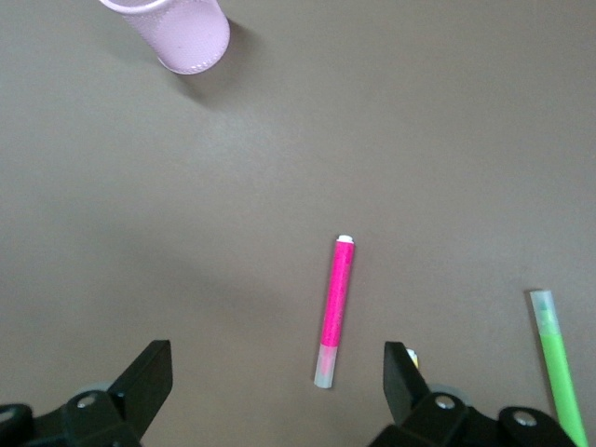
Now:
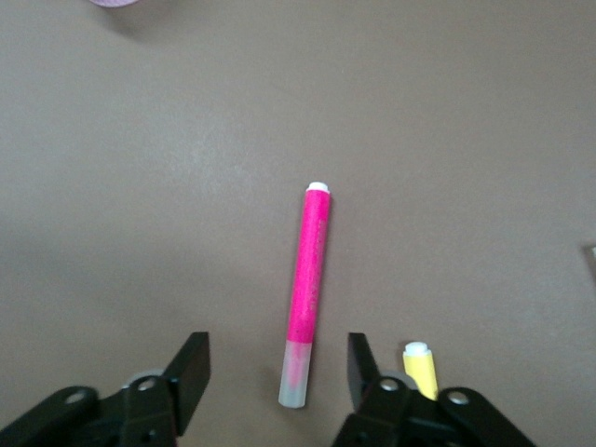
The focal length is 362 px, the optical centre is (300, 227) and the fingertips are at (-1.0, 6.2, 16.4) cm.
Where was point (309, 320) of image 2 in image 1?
[337, 331]
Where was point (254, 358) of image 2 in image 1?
[294, 353]
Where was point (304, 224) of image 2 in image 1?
[335, 265]
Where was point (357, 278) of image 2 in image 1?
[369, 303]
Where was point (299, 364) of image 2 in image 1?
[328, 360]
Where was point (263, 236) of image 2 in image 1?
[303, 269]
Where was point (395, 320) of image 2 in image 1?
[394, 333]
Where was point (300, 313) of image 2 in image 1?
[330, 326]
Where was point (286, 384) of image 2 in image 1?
[319, 372]
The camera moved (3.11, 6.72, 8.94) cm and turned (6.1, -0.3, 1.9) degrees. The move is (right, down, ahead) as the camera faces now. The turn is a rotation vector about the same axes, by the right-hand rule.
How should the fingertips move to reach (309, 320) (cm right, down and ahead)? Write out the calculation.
In image 1: (337, 331)
Lens distortion: small
Without the rotation = (337, 331) rotated by (-6.1, 0.3, -1.9) degrees = (345, 373)
Shift in y = 373 - 320 = 53 px
Pixels from centre = 373 - 227 = 146 px
Depth = (focal length * move down - pixels from centre * move ahead) / shift = (362 * 6.72 - 146 * 8.94) / 53 = (2432.64 - 1305.24) / 53 = 1127.4 / 53 = 21.3 cm
Right of the camera = (x - centre x) * depth / focal length = (309 - 300) * 21.3 / 362 = 0.5 cm
Down from the camera = (y - centre y) * depth / focal length = (320 - 227) * 21.3 / 362 = 5.5 cm
From the fingertips = (right, down, depth) - fingertips = (0.5, 5.5, 21.3) - (-1.0, 6.2, 16.4) = (1.5, -0.7, 4.9) cm
If I closed now, would that point be between the fingertips? no
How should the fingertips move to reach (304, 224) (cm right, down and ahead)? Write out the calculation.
In image 1: (335, 265)
Lens distortion: small
Without the rotation = (335, 265) rotated by (-6.1, 0.3, -1.9) degrees = (339, 303)
Shift in y = 303 - 224 = 79 px
Pixels from centre = 303 - 227 = 76 px
Depth = (focal length * move down - pixels from centre * move ahead) / shift = (362 * 6.72 - 76 * 8.94) / 79 = (2432.64 - 679.44) / 79 = 1753.2 / 79 = 22.2 cm
Right of the camera = (x - centre x) * depth / focal length = (304 - 300) * 22.2 / 362 = 0.2 cm
Down from the camera = (y - centre y) * depth / focal length = (224 - 227) * 22.2 / 362 = -0.2 cm
From the fingertips = (right, down, depth) - fingertips = (0.2, -0.2, 22.2) - (-1.0, 6.2, 16.4) = (1.2, -6.4, 5.8) cm
If I closed now, would that point be between the fingertips? no
